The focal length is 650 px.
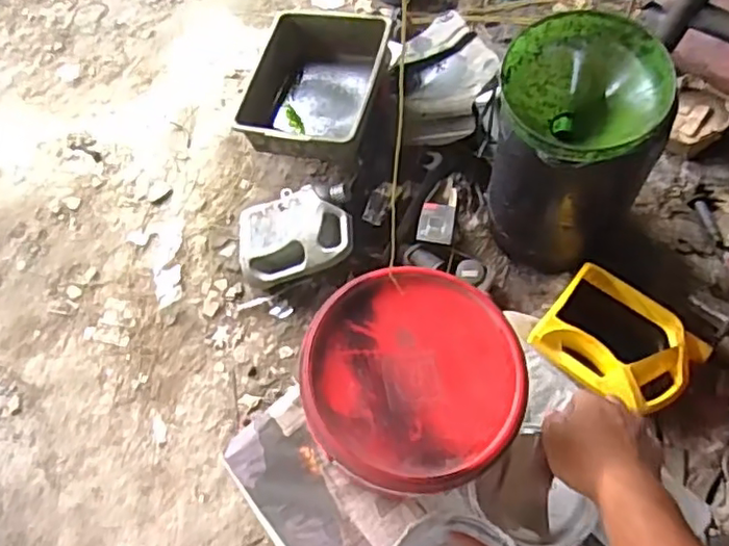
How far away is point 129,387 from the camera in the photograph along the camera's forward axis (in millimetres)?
1530

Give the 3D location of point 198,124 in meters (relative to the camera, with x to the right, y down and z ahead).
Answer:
(-0.474, -0.424, 1.818)

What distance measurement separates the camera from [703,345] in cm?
142.2

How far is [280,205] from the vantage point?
4.973 feet

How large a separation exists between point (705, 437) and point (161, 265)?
1.292m

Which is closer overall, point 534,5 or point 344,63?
point 344,63

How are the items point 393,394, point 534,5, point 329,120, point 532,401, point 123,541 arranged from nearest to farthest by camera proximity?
point 393,394, point 532,401, point 123,541, point 329,120, point 534,5

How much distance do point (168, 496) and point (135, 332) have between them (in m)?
0.410

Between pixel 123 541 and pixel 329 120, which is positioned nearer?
pixel 123 541

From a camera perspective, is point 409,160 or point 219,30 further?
point 219,30

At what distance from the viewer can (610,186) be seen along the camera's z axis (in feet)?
4.256

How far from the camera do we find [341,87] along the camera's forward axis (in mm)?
1628

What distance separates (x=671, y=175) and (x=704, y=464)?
0.677 meters

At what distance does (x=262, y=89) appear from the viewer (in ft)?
5.148

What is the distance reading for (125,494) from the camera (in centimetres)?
142.4

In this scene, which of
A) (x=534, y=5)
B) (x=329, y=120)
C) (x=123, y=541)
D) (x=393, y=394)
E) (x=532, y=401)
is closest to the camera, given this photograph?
(x=393, y=394)

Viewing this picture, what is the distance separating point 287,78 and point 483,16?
26.96 inches

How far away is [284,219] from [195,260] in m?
0.301

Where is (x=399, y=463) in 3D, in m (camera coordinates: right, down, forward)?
(0.026, 0.147, 0.508)

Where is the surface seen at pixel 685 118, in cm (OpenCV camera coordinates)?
(78.0, -38.0, 163.7)

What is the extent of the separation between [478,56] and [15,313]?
1350 mm

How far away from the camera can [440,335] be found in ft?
1.813

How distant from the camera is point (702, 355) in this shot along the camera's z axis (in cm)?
140.2
